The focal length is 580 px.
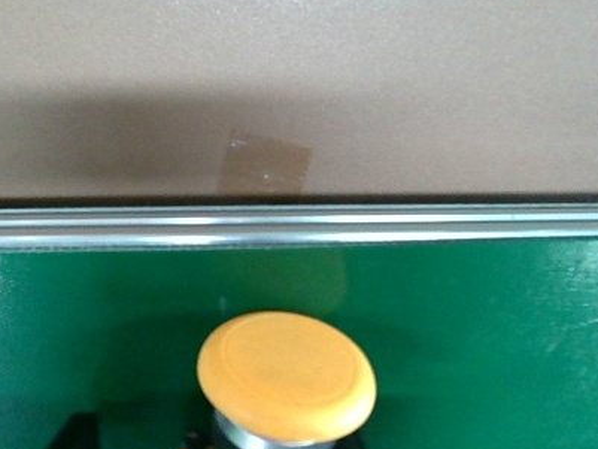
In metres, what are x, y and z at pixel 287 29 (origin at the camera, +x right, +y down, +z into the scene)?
(-0.004, -0.063, 0.188)

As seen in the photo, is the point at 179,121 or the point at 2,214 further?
the point at 179,121

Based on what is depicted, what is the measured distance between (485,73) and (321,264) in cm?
9.5

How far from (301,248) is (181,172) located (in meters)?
0.068

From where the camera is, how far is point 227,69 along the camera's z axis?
190 millimetres

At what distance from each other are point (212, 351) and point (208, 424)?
3.9 centimetres

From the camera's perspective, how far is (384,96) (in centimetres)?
19.8

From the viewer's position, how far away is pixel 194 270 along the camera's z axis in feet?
0.494

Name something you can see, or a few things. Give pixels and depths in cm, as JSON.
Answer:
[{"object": "orange-capped button", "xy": [285, 390], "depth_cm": 12.5}]

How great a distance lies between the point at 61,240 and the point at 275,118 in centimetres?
8.8

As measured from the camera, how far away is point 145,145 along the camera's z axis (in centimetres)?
19.5

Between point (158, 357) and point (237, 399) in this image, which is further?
point (158, 357)

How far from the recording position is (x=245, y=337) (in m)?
0.136

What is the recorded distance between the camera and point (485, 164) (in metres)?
0.209

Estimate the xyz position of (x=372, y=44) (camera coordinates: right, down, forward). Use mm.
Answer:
(24, -59, 192)

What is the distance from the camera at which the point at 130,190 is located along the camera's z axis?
0.650 ft

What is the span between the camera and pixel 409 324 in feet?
0.525

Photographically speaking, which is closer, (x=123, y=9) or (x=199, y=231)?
(x=199, y=231)
